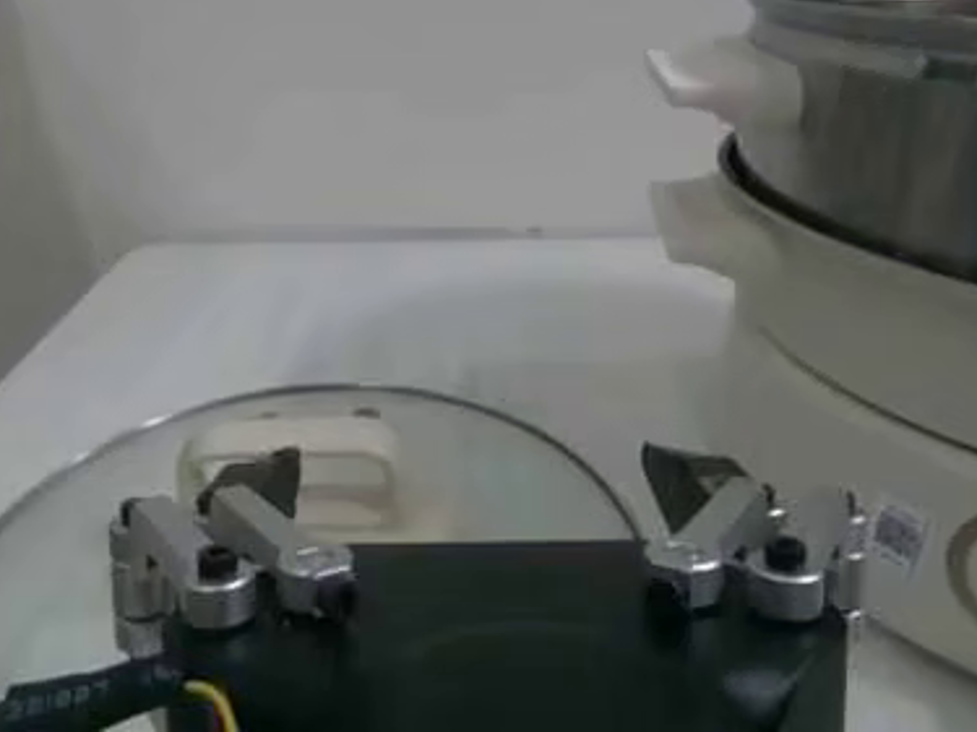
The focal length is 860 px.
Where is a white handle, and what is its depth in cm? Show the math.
Position in the image: (720, 76)
Edge pixels: (655, 82), (798, 82)
Apparent span = 798 − 655 = 143 px
Actual span ≈ 4.8 cm
Distance from the camera = focal length × actual span ÷ apparent span = 860 × 4.8 ÷ 143 = 28.9 cm
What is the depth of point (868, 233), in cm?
27.2
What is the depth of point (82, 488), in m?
0.406
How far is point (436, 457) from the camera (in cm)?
41.9
